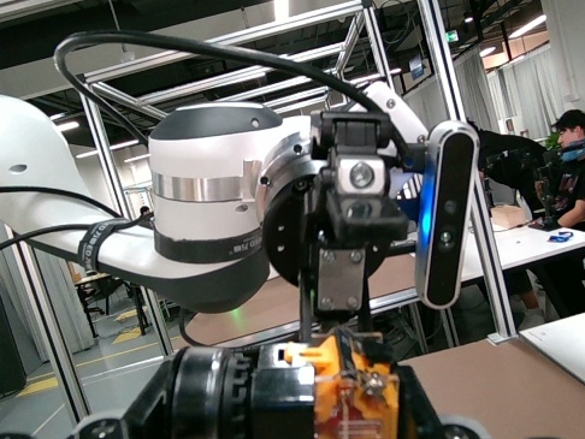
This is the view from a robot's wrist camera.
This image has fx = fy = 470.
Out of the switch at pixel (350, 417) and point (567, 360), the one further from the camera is point (567, 360).
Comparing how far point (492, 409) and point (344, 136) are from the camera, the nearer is point (344, 136).
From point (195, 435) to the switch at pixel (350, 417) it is 42 millimeters.
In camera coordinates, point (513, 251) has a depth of 2058 millimeters.
